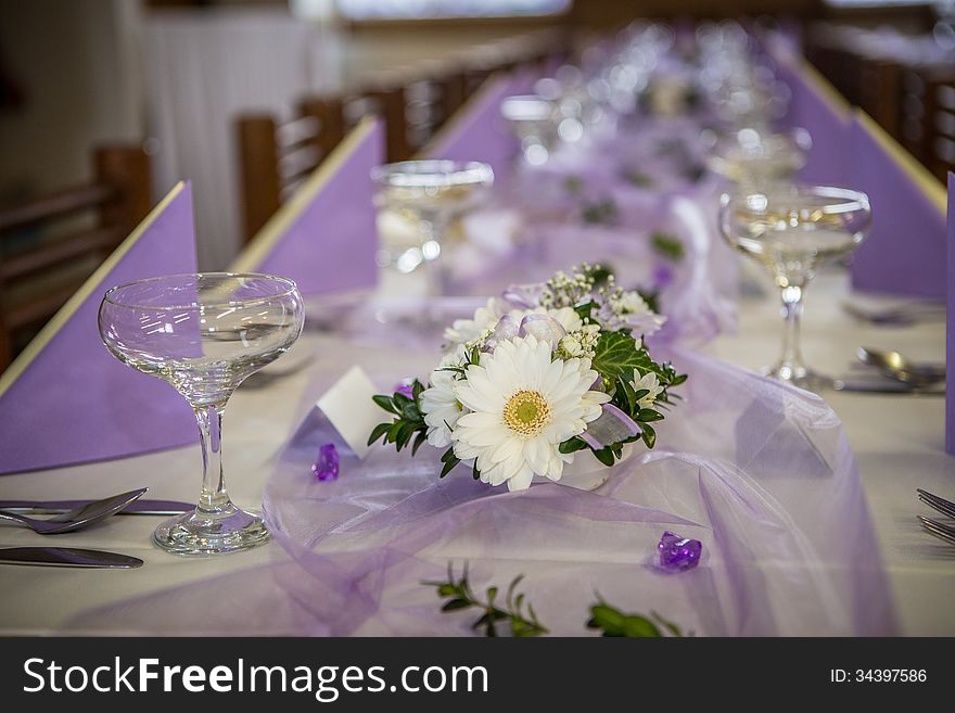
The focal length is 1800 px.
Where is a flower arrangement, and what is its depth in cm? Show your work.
Pixel: (539, 381)
Edge pixels: (368, 442), (663, 320)
Apparent size = √((663 − 368)² + (442 − 320)²) = 319 px
True size ≈ 16.4 cm
Distance from the camera = focal length × true size / apparent size = 1800 × 16.4 / 319 = 92.5 cm
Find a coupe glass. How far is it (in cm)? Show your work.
Pixel: (205, 372)
Edge pixels: (199, 275), (214, 552)
Apparent size = √((214 − 199)² + (552 − 275)²) = 277 px
True size ≈ 14.5 cm
Distance from the camera = focal length × true size / apparent size = 1800 × 14.5 / 277 = 94.2 cm
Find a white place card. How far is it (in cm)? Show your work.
Pixel: (353, 408)
Edge pixels: (348, 369), (360, 457)
Apparent size = √((360 − 348)² + (457 − 369)²) = 89 px
True size ≈ 5.2 cm
Distance from the camera = focal length × true size / apparent size = 1800 × 5.2 / 89 = 105.2 cm
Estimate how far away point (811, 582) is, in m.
0.84
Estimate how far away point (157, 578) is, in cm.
90.3
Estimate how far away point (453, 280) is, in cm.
152.4
